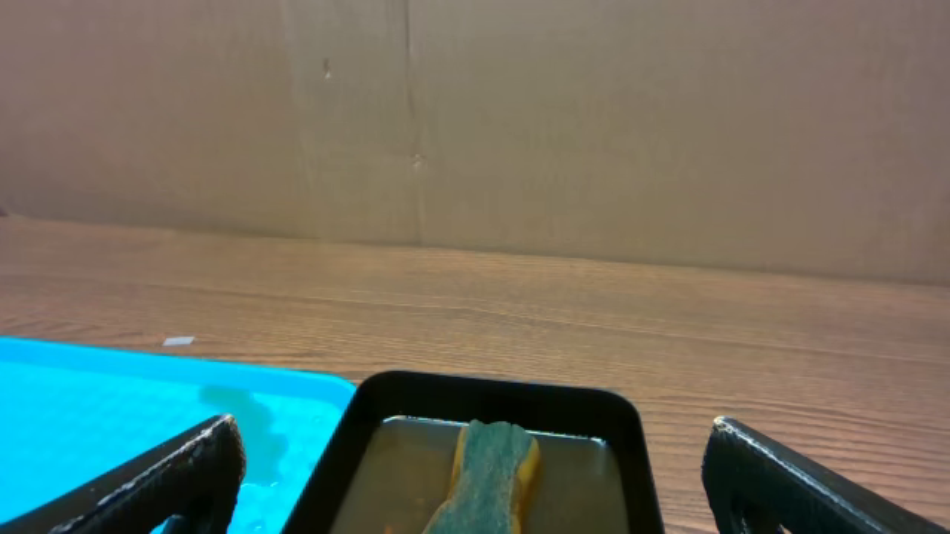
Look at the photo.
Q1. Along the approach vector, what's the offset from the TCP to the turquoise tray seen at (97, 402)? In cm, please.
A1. 22.0 cm.

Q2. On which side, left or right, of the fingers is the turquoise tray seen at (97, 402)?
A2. Left.

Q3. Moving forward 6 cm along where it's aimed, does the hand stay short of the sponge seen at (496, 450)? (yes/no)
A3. Yes.

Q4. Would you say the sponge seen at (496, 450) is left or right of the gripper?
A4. Right.

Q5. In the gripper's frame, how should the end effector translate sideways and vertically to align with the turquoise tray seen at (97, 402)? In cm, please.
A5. 29.3 cm to the left; 18.1 cm down.

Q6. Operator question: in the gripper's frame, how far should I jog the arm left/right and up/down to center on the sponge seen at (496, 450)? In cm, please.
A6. 1.5 cm to the right; 15.5 cm down.

